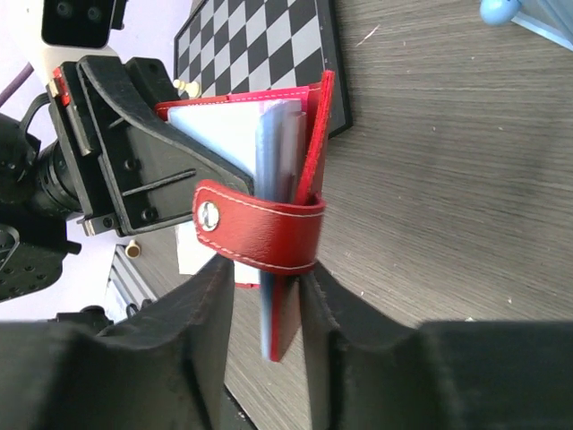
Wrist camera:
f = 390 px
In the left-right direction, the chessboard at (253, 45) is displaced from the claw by 2.0 cm to the left.
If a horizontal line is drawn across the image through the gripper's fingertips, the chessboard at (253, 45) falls above it.
